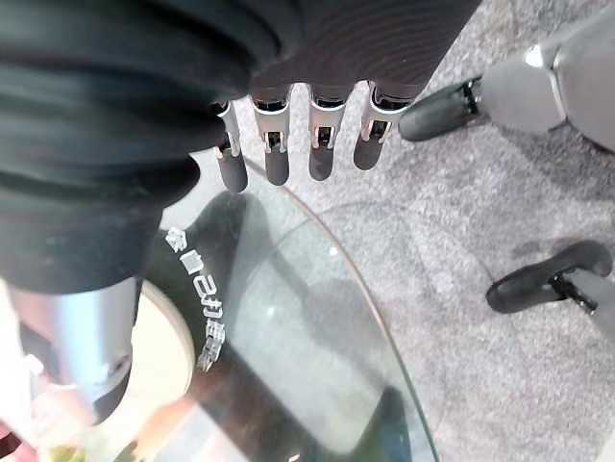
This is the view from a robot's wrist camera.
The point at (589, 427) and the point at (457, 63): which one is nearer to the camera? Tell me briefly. Should be the point at (457, 63).
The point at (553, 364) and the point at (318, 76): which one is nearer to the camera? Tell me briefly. Should be the point at (318, 76).
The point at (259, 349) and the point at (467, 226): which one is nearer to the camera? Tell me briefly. Should be the point at (259, 349).
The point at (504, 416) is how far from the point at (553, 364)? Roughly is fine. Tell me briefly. roughly 6 inches
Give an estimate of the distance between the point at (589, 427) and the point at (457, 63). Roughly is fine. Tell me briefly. Approximately 30 inches.
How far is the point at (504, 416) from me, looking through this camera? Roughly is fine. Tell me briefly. About 26 inches from the camera.
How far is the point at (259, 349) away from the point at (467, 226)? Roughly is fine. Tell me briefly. Approximately 18 inches.
